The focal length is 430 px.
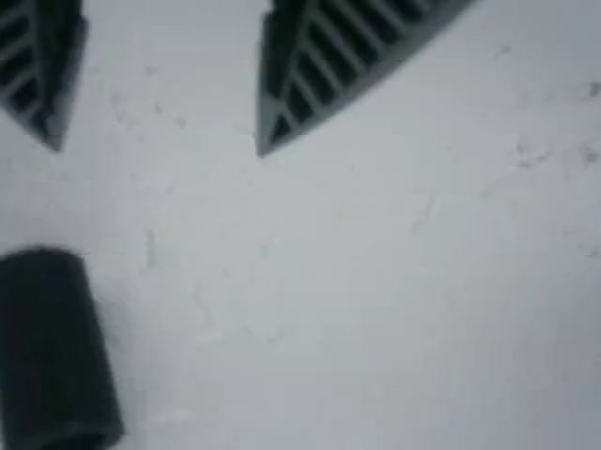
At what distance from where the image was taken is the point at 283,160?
17.3cm

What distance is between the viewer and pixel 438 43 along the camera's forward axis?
0.528 ft

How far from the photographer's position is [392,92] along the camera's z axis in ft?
0.55

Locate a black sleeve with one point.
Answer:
[52,350]
